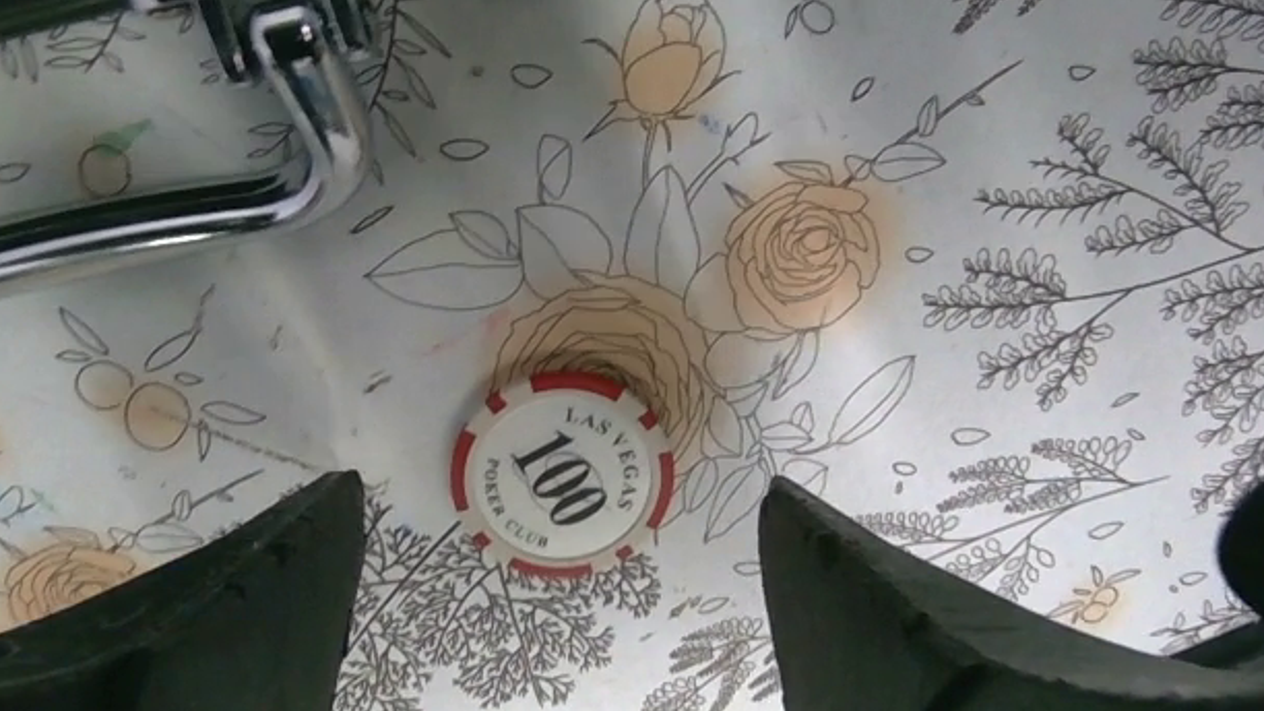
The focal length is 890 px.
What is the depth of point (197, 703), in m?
0.08
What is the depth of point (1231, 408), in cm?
16.5
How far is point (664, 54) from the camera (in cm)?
13.9
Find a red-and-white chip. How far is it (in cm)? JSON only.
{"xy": [560, 470], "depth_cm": 16.2}
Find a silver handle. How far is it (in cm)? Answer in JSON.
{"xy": [69, 242], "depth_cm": 13.4}
